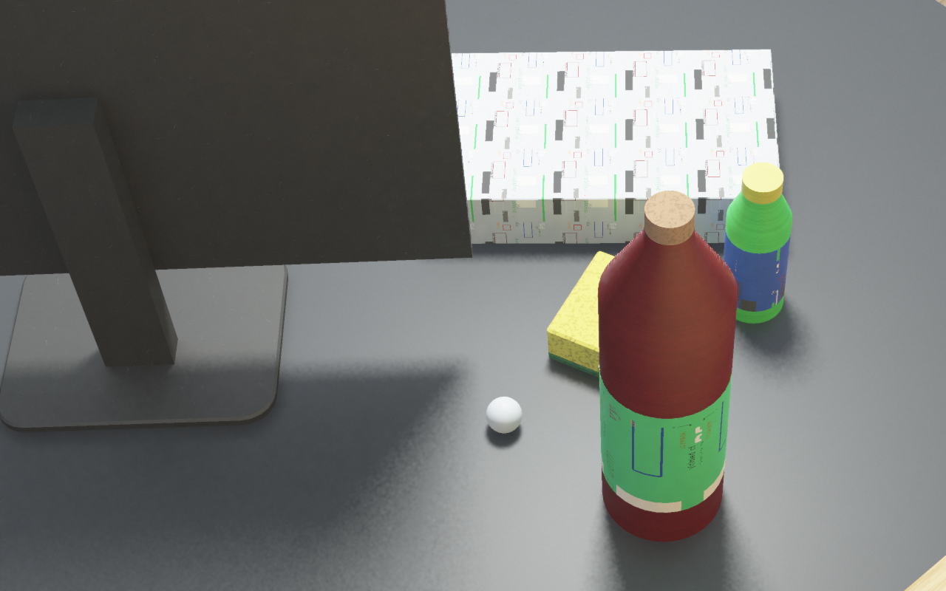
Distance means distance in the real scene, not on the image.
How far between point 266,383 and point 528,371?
0.667 ft

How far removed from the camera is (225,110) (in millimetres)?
1199

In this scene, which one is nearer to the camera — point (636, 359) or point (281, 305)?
point (636, 359)

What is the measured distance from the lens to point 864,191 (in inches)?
57.39

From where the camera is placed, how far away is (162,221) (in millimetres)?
1289

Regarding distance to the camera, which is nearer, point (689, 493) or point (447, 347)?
point (689, 493)

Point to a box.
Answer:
[607, 139]

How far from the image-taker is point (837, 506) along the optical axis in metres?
1.27

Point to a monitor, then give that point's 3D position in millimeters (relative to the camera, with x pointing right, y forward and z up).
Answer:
(205,184), at (-191, 1257, 80)

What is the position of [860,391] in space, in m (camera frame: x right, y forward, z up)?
(0.294, 1.332, -0.073)

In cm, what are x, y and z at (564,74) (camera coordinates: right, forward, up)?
(7.7, 149.0, 18.8)

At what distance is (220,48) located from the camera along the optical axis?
1.15 metres

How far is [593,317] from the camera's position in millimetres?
1349

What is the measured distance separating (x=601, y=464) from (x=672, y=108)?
0.35 meters

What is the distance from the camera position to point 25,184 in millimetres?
1258

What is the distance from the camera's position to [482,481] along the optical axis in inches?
51.40

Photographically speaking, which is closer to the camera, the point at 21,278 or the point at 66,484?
the point at 66,484

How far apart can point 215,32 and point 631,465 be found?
40.2cm

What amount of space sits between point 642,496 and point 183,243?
38.8cm
